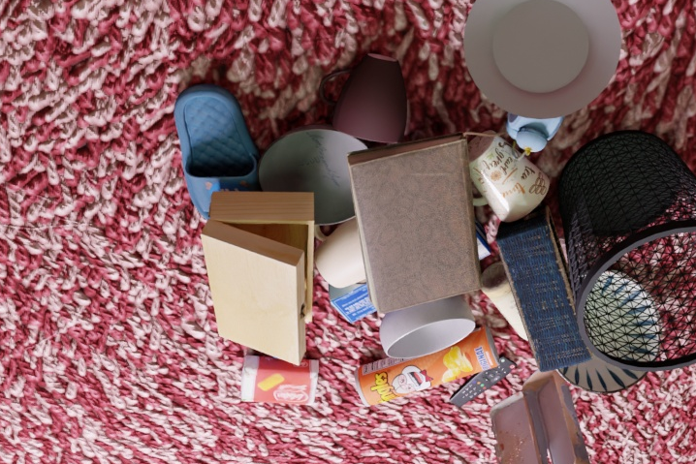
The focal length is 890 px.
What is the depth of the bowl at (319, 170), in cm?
109.7
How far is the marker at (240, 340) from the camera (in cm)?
129.8
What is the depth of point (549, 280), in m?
1.116
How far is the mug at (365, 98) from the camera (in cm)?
103.5
